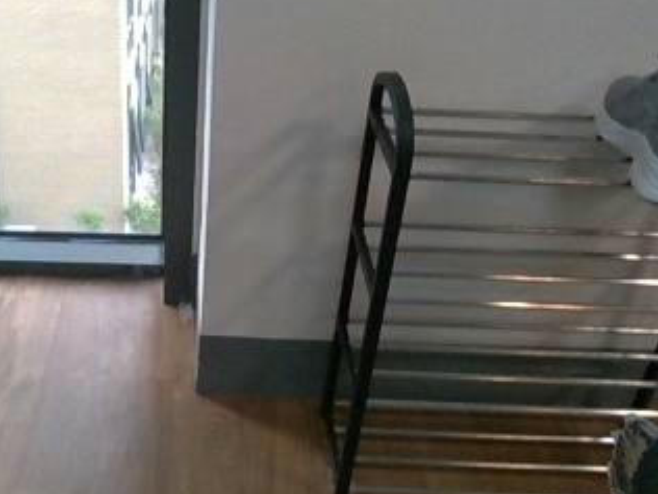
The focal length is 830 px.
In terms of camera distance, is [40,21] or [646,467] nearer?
[646,467]

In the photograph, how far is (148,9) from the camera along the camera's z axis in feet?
4.148

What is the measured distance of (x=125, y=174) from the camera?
141.6cm

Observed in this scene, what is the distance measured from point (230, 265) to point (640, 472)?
942mm

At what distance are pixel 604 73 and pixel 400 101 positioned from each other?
26.3cm

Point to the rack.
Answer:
[365, 294]

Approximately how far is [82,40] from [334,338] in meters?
0.630

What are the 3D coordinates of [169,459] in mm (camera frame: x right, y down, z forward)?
(-212, 284, 1086)

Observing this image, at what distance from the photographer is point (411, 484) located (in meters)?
1.085

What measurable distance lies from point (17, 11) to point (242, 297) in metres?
0.608

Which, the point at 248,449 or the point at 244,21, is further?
the point at 248,449

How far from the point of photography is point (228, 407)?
46.49 inches

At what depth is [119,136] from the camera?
4.530ft

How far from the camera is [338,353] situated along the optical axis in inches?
43.22

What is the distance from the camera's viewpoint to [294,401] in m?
1.199

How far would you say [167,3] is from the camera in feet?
3.815

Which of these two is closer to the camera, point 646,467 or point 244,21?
point 646,467

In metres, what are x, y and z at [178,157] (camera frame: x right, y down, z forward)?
(-0.239, -0.142, 1.297)
